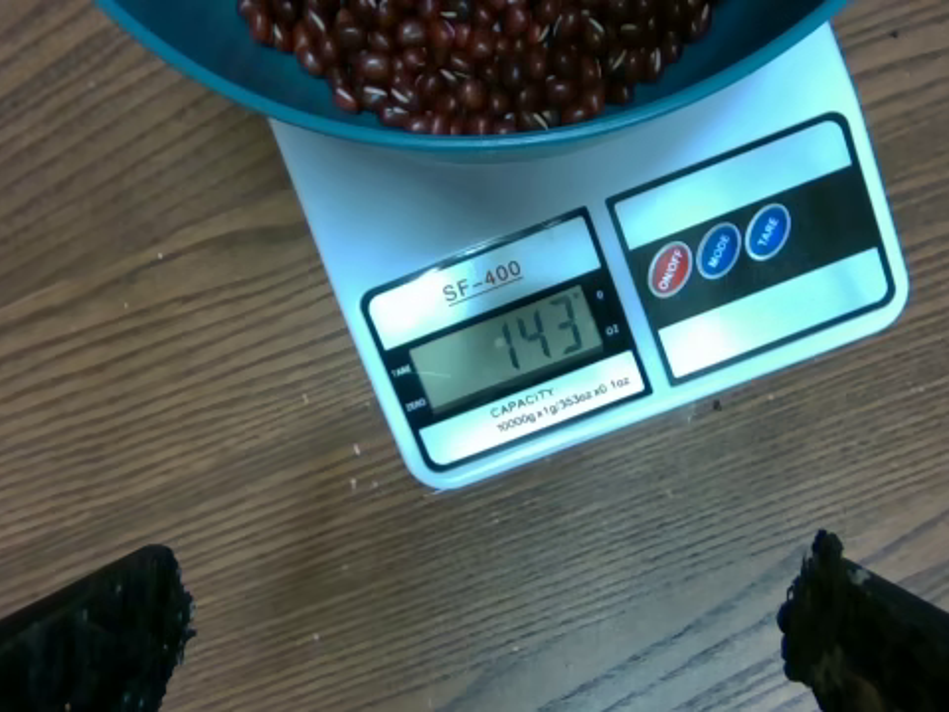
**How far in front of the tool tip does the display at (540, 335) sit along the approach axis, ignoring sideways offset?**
It's 3.7 inches.

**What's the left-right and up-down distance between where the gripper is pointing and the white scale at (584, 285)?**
Shift 0.9 inches right and 0.4 inches up.

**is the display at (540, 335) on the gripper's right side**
Yes

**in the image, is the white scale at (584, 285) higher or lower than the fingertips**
The white scale at (584, 285) is higher in the image.

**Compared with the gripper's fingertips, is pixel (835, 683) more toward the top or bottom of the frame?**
Pixel (835, 683) is nearer the bottom of the frame than the gripper's fingertips.

